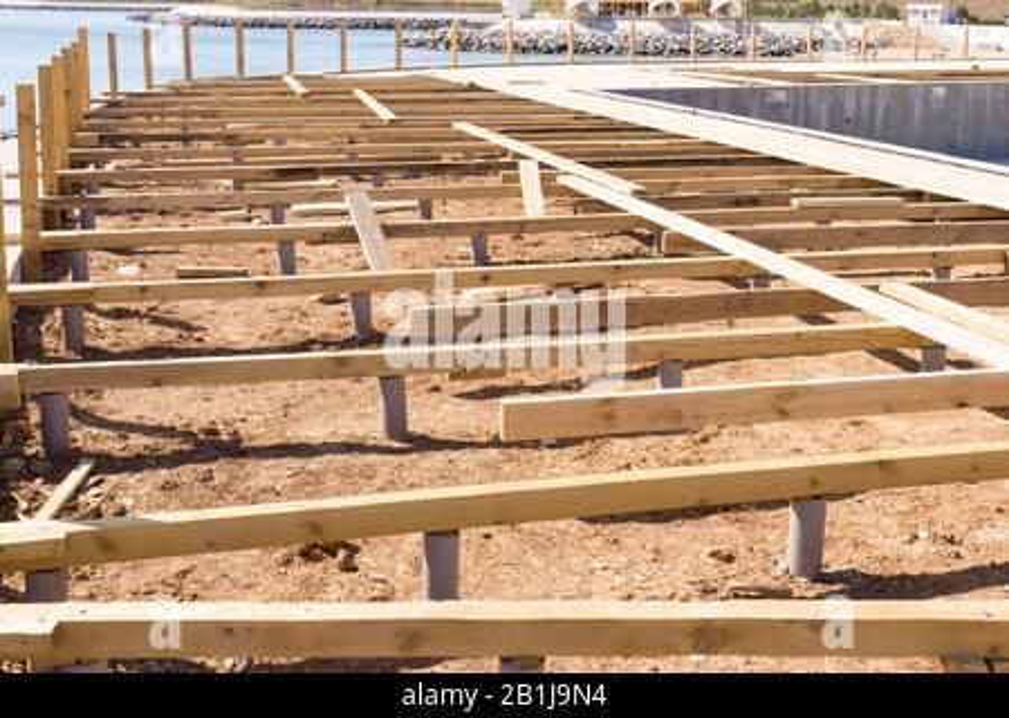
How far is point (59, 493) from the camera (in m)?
5.273
